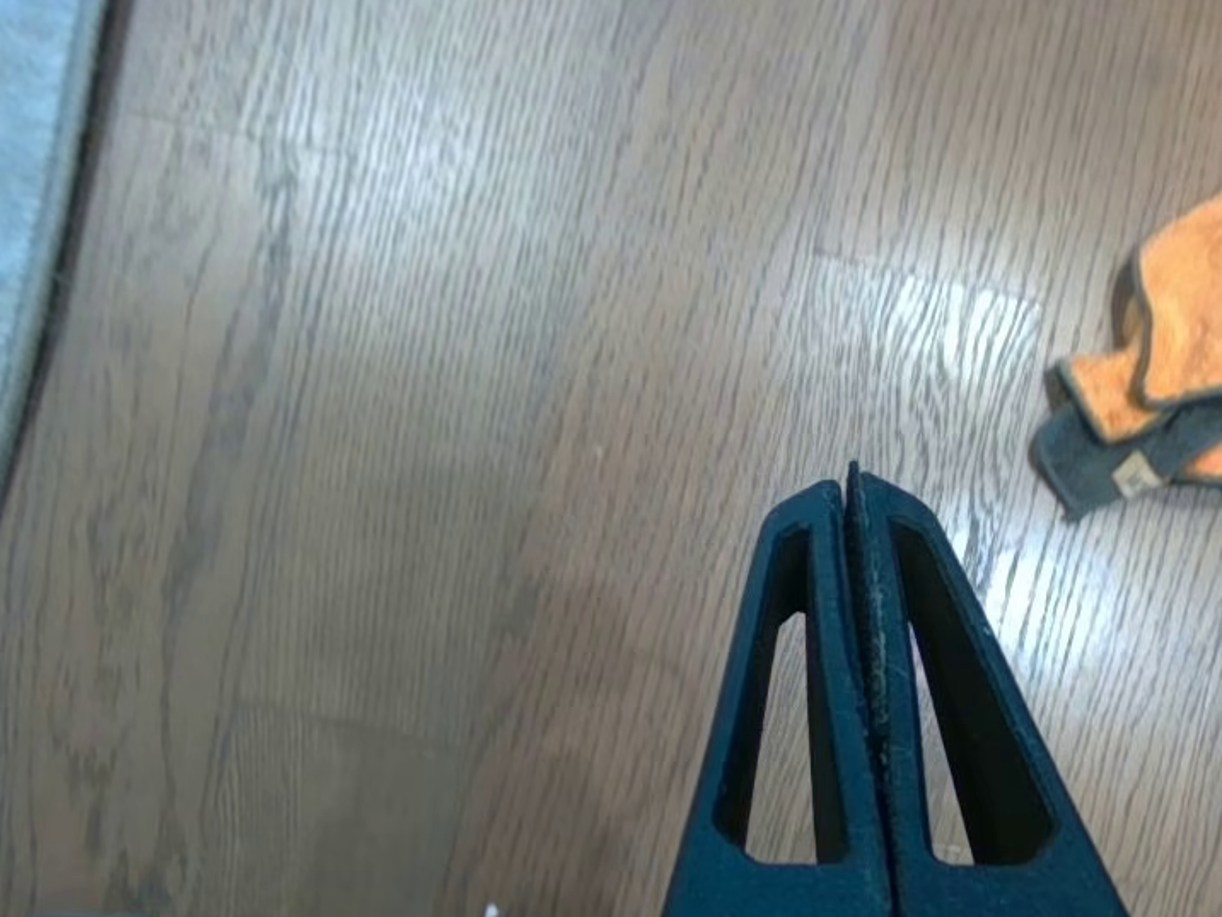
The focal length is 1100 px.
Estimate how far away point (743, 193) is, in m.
0.601
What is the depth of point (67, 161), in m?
0.588
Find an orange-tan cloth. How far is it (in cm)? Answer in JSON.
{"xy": [1205, 289], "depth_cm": 56.6}
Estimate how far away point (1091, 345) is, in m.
0.597
